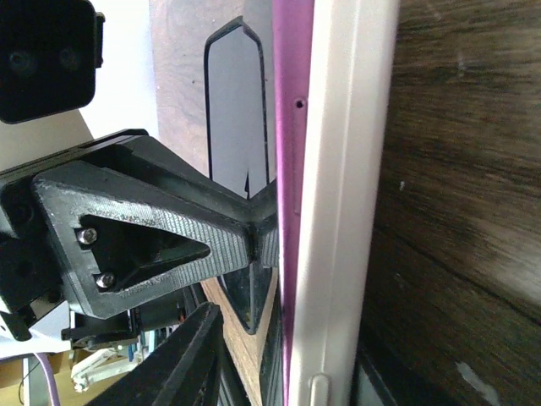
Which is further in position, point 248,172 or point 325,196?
point 248,172

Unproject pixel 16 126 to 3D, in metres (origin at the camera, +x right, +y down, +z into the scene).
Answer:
(-0.102, -0.031, 0.131)

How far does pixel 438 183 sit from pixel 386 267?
2.8 centimetres

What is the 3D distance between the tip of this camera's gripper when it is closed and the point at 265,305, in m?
0.061

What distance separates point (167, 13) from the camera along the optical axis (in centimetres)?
37.4

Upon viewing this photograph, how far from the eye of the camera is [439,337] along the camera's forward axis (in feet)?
0.241

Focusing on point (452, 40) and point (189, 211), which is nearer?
point (452, 40)

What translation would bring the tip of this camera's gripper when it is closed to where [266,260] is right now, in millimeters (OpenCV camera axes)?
(-2, -14, 23)

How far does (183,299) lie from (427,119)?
1.433 feet

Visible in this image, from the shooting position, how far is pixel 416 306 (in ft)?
0.258

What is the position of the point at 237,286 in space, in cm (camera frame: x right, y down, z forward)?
(-1.7, 4.6, 18.4)

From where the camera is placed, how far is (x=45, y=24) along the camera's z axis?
11.3 centimetres

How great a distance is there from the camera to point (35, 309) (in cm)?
13.4

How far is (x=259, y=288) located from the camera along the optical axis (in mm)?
156

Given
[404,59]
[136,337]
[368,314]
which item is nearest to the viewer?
[404,59]

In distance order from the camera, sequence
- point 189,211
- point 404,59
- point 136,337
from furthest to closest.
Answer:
point 136,337
point 189,211
point 404,59

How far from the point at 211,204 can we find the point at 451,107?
0.304 ft

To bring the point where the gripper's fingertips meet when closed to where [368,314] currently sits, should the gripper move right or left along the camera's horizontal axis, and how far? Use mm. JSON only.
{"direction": "right", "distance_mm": 28}

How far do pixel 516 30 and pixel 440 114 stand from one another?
18 millimetres

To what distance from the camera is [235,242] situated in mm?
118

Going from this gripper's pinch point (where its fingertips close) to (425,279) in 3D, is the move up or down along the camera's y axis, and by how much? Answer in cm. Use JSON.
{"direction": "up", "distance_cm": 1.7}

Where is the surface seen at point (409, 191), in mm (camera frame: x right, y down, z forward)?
(33, -3, 77)

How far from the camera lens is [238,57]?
0.464 ft

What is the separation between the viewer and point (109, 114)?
635 mm

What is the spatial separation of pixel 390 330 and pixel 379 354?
27mm

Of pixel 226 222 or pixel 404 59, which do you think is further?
pixel 226 222
